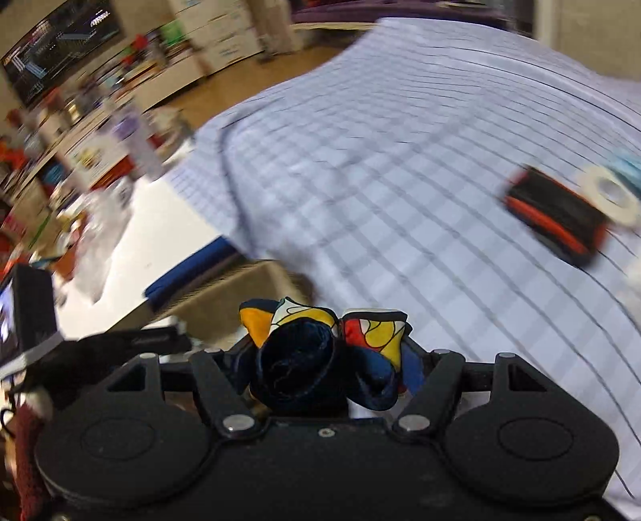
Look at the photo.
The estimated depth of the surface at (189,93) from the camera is 2032 millimeters.
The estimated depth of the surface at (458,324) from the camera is 236 millimeters.
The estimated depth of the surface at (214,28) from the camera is 1824 millimeters.
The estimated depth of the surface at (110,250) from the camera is 531 millimeters.
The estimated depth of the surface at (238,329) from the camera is 428 millimeters.
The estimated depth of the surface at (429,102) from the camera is 436 millimeters.
